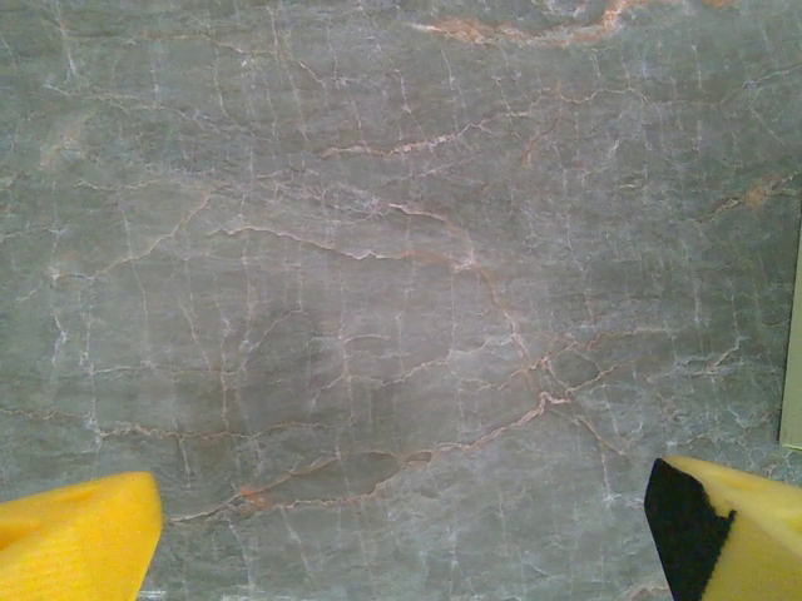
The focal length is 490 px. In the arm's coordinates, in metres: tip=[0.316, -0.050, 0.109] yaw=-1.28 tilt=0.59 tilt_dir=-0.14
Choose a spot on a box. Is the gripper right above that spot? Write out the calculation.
Box: pixel (792, 364)
Spot straight below the gripper: (334, 413)
Error right in the picture: about 0.224 m
Error up in the picture: about 0.011 m
Picture right, in the arm's axes = (cos(yaw), sin(yaw)) = (cos(-1.28), sin(-1.28)) = (0.287, -0.958)
Picture up, in the arm's axes = (-sin(yaw), cos(yaw)) = (0.958, 0.287)
Move = error right * picture right + error up * picture up = 0.224 * (0.287, -0.958) + 0.011 * (0.958, 0.287) = (0.075, -0.211) m
New position = tip + move = (0.316, -0.050) + (0.075, -0.211) = (0.391, -0.261) m
Distance to move = sqrt(0.075^2 + (-0.211)^2) = 0.224 m
Lined up (within 0.02 m)? 0.224 >= 0.02, so no
